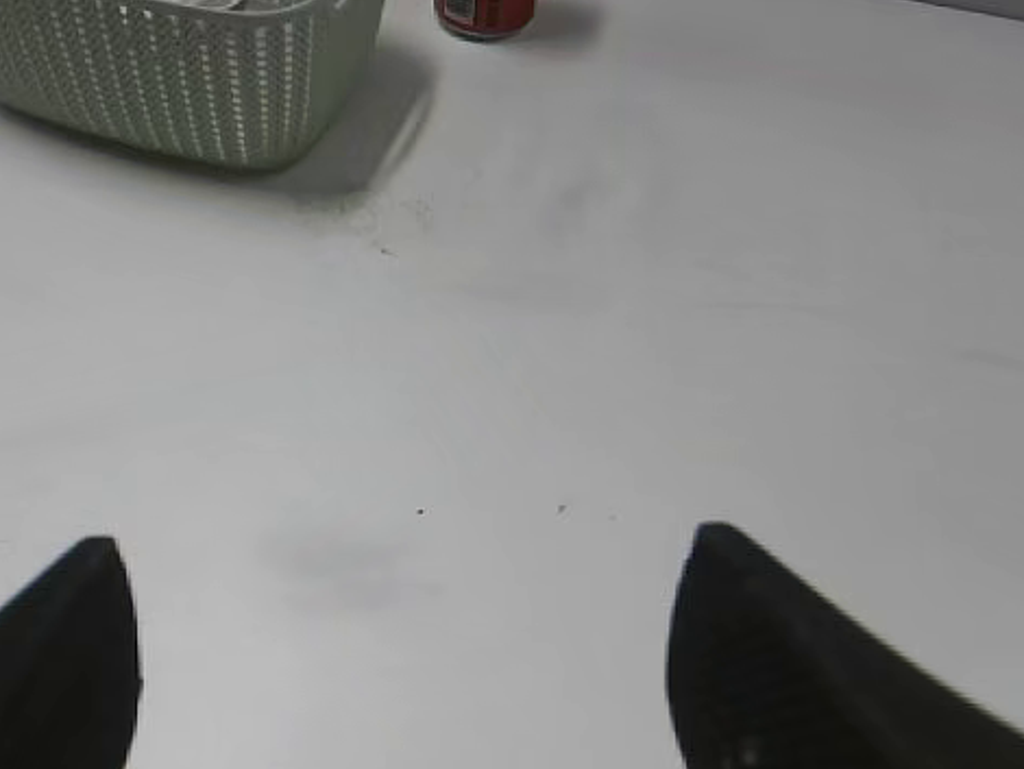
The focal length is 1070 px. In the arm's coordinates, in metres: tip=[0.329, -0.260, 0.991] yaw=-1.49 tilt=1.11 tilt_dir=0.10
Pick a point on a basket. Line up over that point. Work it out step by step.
Basket: at (31, 1)
Where the gripper would land: below the picture
Offset right in the picture: about -0.147 m
Offset up in the picture: about 0.332 m
Picture right, in the arm's axes = (cos(yaw), sin(yaw)) = (cos(-1.49), sin(-1.49)) = (0.081, -0.997)
Picture up, in the arm's axes = (-sin(yaw), cos(yaw)) = (0.997, 0.081)
Move = offset right * picture right + offset up * picture up = -0.147 * (0.081, -0.997) + 0.332 * (0.997, 0.081) = (0.319, 0.173) m
New position = tip + move = (0.329, -0.260) + (0.319, 0.173) = (0.648, -0.087) m
Distance to move = sqrt(0.319^2 + 0.173^2) = 0.363 m
Lined up before the move (within 0.02 m)? 0.363 >= 0.02, so no
